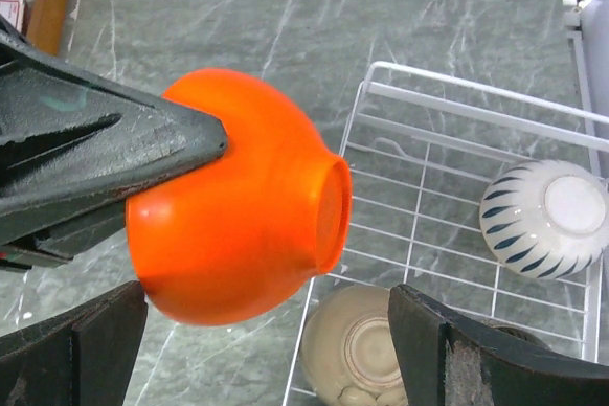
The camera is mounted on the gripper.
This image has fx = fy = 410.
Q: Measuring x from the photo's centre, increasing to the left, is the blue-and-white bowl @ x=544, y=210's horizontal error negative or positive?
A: negative
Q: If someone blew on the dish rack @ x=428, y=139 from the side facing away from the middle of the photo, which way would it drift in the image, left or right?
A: left
